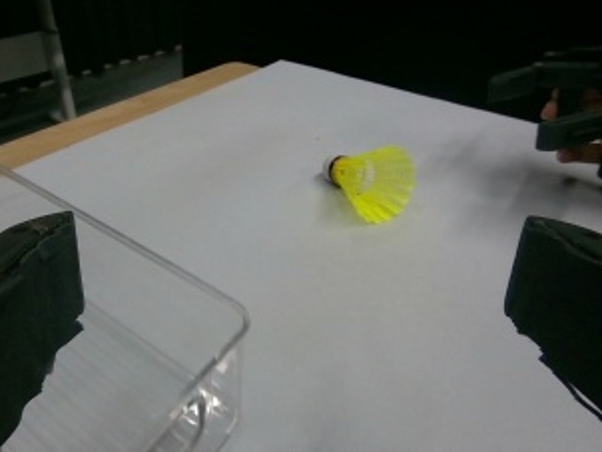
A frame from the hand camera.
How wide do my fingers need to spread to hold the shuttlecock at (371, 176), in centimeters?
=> about 6.1 centimeters
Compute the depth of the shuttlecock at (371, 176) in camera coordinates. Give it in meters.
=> about 0.376 meters
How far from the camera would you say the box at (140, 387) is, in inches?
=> about 9.2 inches
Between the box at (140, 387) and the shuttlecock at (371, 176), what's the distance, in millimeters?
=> about 251 millimeters
